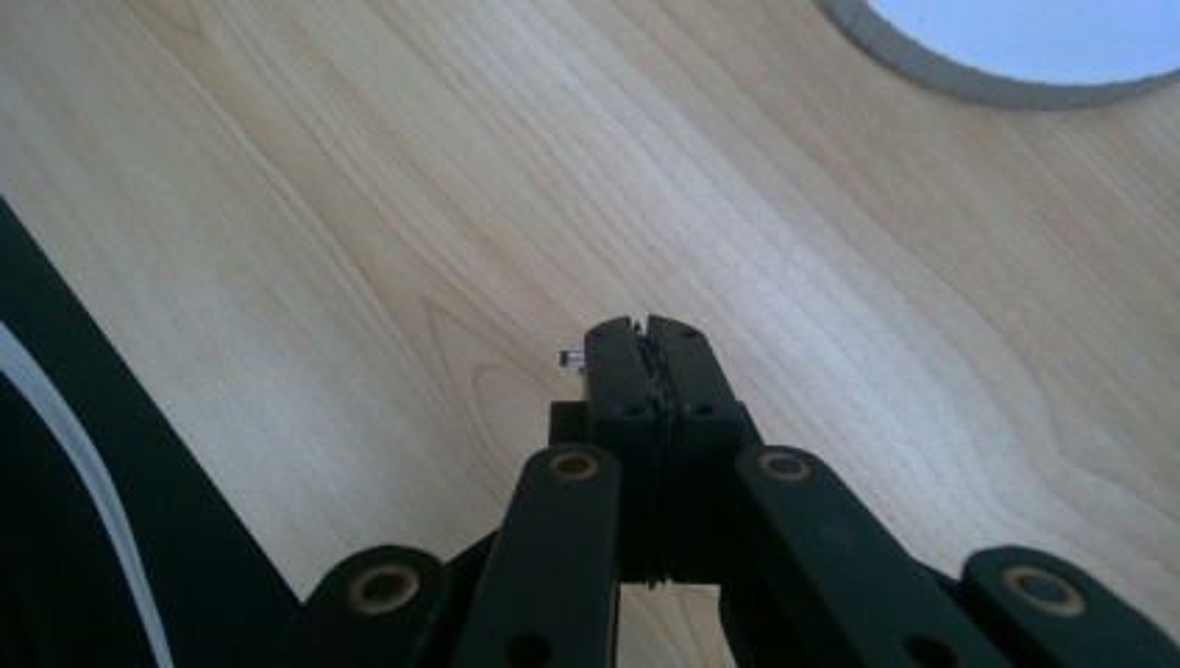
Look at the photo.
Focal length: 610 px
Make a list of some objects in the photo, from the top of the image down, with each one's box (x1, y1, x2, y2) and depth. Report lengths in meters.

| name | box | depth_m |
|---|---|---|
| white round foam pad | [818, 0, 1180, 109] | 0.188 |
| black mat | [0, 200, 298, 665] | 0.217 |

